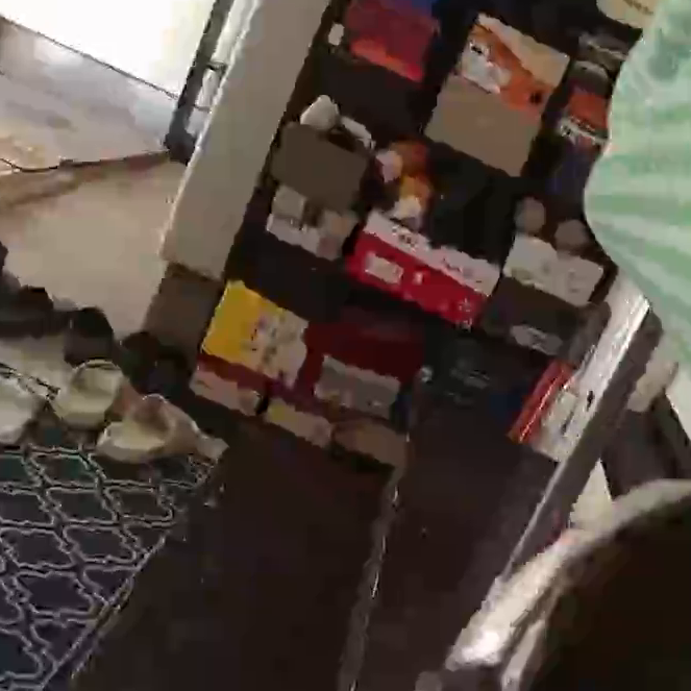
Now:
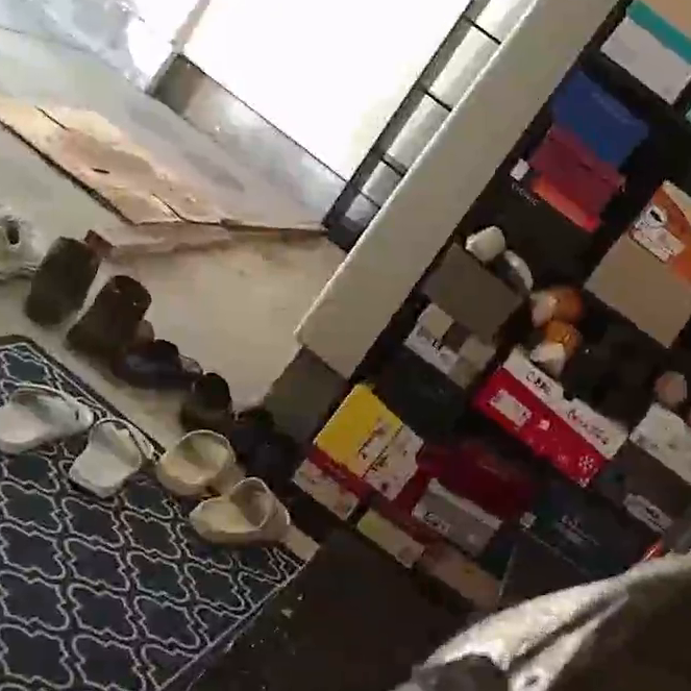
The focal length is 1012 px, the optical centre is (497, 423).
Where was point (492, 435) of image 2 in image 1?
[371, 300]
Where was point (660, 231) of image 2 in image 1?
[486, 65]
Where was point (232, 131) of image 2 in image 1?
[49, 72]
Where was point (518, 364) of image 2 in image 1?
[379, 225]
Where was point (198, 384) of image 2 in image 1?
[74, 320]
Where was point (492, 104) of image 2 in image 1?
out of view
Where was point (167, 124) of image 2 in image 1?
out of view
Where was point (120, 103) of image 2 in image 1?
out of view
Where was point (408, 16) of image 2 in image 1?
out of view
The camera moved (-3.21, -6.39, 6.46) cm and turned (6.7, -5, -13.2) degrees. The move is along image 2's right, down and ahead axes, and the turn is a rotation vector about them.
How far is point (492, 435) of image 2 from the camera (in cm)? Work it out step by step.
Same point in image 1: (371, 300)
Lens distortion: small
With the camera's turn undone = (371, 300) rotated by (-6.7, 5, 13.2) degrees = (477, 403)
Shift in y = 403 - 435 = -32 px
Pixels from centre = 403 - 423 = -20 px
Depth = (focal length * move down - pixels from centre * move ahead) / shift = (1012 * (-6.39) - (-20) * 6.46) / (-32) = (-6466.68 - (-129.2)) / (-32) = -6337.48 / (-32) = 198.0 cm
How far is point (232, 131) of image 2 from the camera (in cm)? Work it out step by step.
Same point in image 1: (49, 72)
Lens distortion: too large to triangulate
Estimated depth ≈ 469.1 cm
